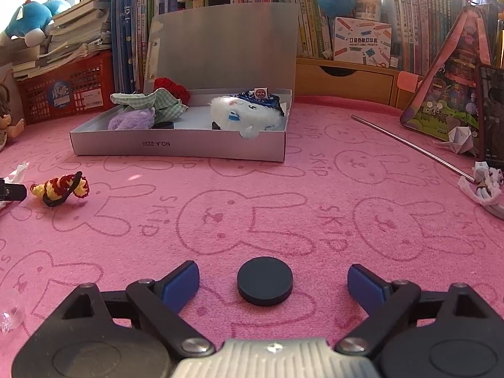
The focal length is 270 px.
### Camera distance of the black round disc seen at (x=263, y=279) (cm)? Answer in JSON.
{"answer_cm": 15.3}

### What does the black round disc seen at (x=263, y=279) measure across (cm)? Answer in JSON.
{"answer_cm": 3.2}

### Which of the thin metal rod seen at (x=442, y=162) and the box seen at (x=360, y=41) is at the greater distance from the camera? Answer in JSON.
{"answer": "box"}

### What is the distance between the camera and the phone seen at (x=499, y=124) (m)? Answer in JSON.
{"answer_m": 0.277}

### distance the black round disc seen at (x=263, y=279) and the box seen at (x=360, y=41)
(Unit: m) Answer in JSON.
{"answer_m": 0.505}

